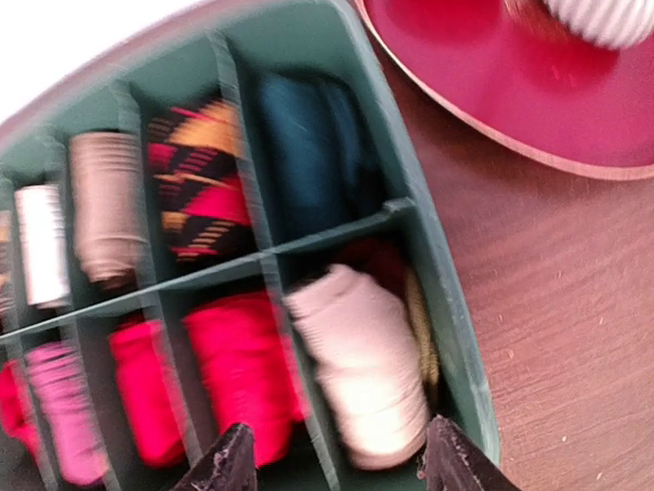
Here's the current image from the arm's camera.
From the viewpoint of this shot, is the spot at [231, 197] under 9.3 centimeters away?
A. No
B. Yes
A. No
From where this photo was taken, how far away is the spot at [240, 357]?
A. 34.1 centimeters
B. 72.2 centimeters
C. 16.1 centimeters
C. 16.1 centimeters
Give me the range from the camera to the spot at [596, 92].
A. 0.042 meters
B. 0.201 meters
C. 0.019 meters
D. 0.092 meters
B. 0.201 meters
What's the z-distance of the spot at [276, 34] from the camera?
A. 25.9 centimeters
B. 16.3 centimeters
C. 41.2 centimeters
B. 16.3 centimeters
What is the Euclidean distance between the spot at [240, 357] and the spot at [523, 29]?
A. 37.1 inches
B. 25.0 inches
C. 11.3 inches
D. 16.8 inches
C. 11.3 inches
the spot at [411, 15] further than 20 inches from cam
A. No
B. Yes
A. No
